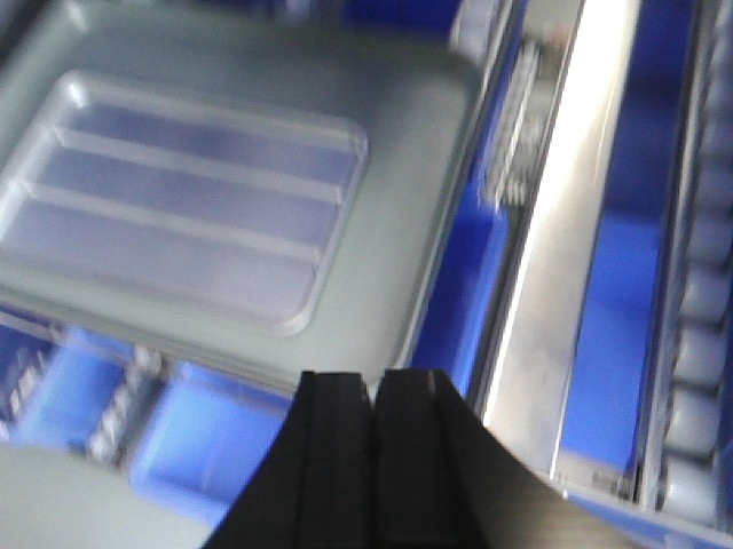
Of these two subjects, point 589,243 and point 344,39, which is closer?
point 589,243

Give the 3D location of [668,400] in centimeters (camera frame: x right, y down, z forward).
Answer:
(15.8, 7.6, 29.8)

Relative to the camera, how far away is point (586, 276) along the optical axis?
30.6 centimetres

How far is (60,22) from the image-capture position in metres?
0.46

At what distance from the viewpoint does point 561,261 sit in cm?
31.7

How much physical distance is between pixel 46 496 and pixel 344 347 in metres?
1.01

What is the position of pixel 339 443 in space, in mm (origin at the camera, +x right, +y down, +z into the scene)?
(-4, 30, 91)

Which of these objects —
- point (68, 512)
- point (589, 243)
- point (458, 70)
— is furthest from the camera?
point (68, 512)

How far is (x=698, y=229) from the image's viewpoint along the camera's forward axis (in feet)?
1.11

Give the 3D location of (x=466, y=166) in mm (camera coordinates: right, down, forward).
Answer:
(60, -54, 340)

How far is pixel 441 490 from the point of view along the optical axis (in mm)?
82

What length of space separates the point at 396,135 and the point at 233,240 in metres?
0.13

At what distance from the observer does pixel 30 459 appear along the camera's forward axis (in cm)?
106.9

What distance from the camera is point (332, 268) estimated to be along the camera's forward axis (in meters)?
0.33

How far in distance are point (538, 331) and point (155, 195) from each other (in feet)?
0.84

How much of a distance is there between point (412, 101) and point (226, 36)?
0.531 feet

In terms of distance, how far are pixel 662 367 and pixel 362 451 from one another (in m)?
0.27

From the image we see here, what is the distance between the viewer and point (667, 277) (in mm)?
335

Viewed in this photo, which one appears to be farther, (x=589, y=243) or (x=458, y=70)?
(x=458, y=70)

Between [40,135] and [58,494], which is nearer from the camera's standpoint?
[40,135]

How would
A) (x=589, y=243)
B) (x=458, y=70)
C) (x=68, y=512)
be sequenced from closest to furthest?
(x=589, y=243), (x=458, y=70), (x=68, y=512)

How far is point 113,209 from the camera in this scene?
1.210ft

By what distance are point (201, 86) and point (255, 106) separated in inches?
2.03
